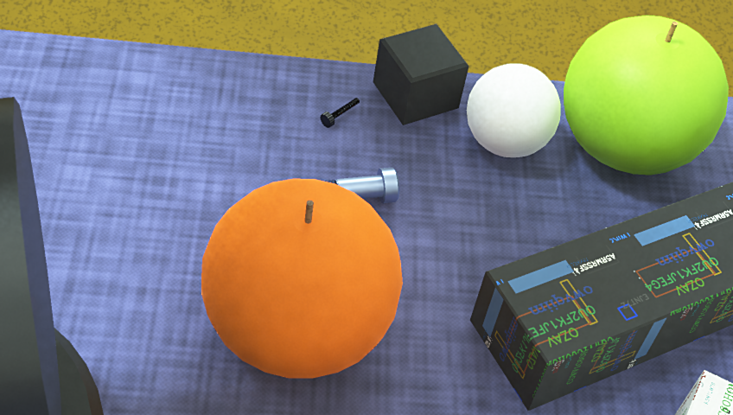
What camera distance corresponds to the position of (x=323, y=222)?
39.8 cm

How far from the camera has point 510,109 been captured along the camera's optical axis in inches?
19.33

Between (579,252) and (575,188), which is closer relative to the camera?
(579,252)

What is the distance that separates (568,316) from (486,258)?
2.63 inches

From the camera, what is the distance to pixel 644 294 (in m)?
0.44

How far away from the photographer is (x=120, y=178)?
49.0 cm

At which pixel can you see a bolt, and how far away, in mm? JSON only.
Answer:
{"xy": [330, 117], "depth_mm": 517}

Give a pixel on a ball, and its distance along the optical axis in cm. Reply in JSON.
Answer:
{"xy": [513, 111], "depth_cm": 49.1}

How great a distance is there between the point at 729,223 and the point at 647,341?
6.5cm

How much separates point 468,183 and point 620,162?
68 millimetres

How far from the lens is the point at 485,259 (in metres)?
0.48

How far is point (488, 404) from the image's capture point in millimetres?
438

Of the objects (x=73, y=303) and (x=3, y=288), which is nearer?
(x=3, y=288)

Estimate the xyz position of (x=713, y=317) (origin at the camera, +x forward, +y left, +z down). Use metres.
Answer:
(0.456, -0.141, 0.045)

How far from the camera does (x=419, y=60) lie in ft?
1.68

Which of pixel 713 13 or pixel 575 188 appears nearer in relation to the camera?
pixel 575 188

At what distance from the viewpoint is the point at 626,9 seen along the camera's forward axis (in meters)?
1.56

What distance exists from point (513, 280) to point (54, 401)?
192 millimetres

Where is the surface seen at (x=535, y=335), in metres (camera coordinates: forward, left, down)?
(0.418, -0.063, 0.048)
